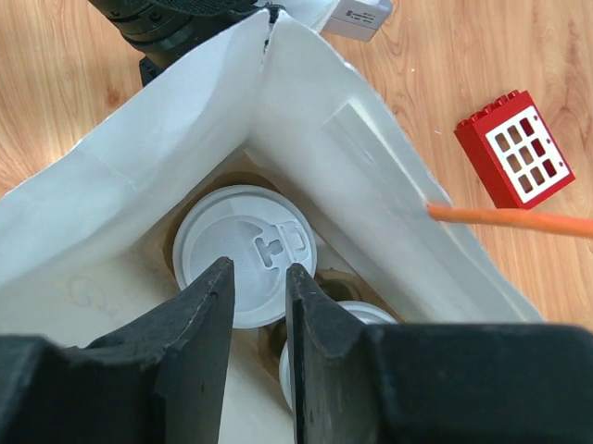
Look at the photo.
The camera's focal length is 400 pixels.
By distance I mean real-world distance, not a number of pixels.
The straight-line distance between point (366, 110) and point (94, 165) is 7.7 centimetres.
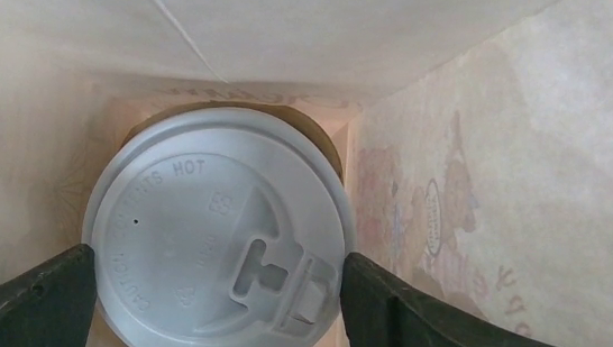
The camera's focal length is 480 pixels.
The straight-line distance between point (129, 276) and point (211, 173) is 3.9 centimetres.
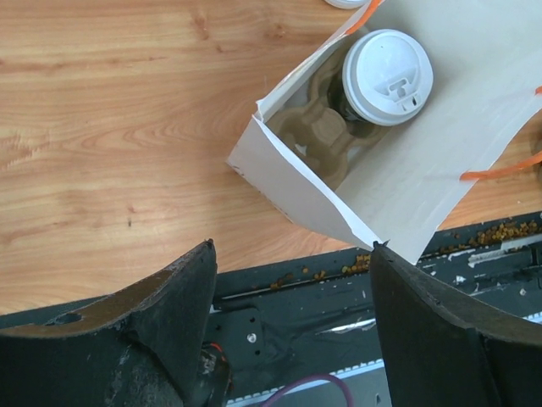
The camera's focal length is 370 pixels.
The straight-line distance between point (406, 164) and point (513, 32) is 12.1 centimetres.
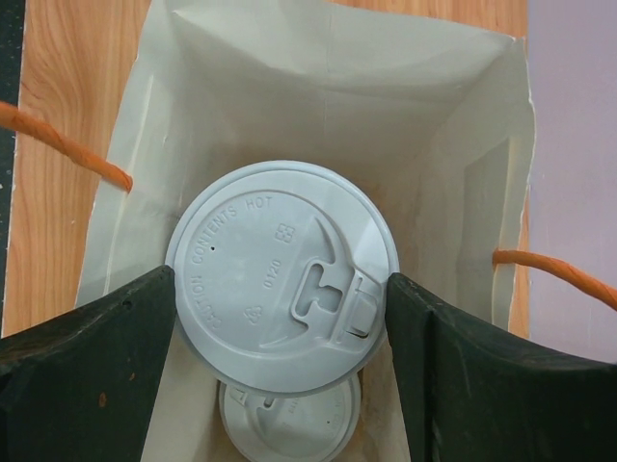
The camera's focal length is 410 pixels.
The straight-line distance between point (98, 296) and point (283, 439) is 18.2 centimetres.
